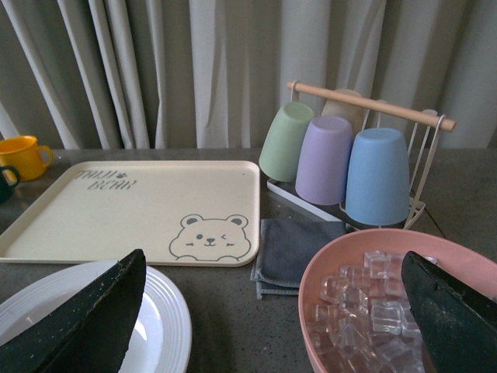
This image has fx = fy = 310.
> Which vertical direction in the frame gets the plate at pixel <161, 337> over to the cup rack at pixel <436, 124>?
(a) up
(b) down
a
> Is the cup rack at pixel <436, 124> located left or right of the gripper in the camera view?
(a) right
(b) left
a
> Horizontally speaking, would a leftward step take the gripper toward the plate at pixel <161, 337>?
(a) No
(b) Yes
b
